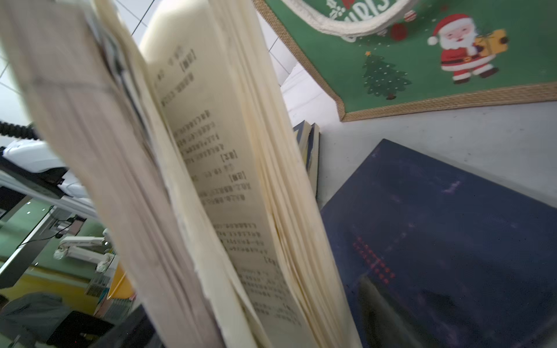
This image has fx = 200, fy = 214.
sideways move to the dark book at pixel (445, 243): Right: 12 centimeters
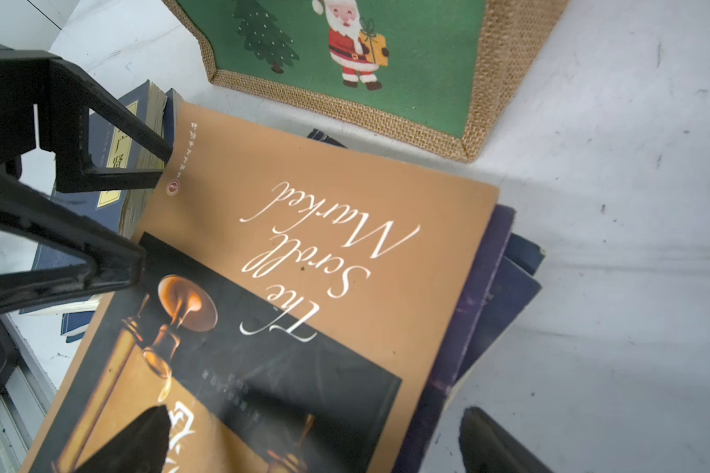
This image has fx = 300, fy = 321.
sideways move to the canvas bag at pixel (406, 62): Right: 5 centimeters
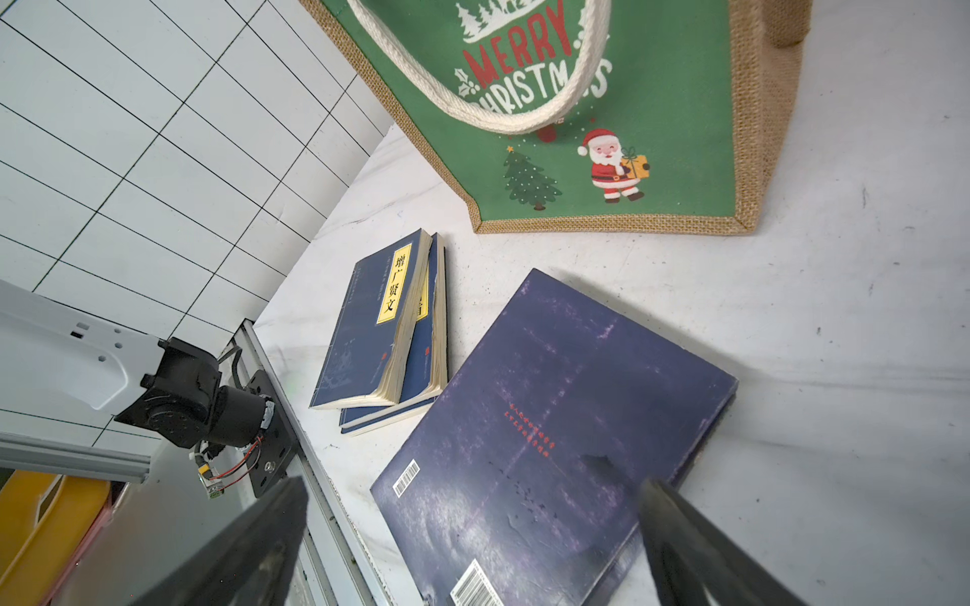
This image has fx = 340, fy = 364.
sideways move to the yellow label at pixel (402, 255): Left: 8 centimeters
